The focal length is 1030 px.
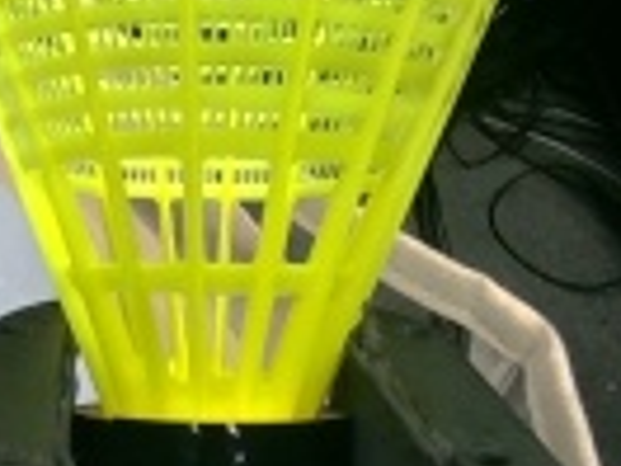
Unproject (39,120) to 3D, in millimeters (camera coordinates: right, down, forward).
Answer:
(-23, -10, 85)

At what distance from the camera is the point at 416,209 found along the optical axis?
5.268 ft

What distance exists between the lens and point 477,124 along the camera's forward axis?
1.830 meters

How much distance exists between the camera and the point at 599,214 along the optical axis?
173.7 centimetres

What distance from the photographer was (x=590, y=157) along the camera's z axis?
1847 millimetres

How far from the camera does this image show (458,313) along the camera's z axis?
0.648 ft

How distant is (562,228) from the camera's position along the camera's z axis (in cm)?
168.2

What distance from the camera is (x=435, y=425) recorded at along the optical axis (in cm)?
8.2

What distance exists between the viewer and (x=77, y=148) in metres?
0.085

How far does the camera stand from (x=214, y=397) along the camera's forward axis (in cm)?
9.3

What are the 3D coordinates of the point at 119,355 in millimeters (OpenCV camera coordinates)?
(-17, 11, 92)

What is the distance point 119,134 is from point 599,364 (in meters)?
1.467

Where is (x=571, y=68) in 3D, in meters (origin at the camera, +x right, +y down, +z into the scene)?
(0.426, -0.272, 1.864)
